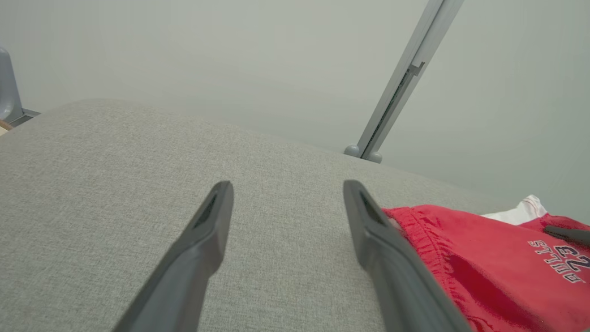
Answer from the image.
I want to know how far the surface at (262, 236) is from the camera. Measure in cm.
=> 25.5 centimeters.
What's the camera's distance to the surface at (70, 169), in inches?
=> 10.4 inches.
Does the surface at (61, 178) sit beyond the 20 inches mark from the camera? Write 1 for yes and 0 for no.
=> 0
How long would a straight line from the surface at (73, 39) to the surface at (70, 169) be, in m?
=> 0.595 meters.
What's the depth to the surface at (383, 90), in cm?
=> 71.6 centimeters.
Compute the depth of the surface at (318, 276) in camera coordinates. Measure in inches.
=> 9.3 inches.
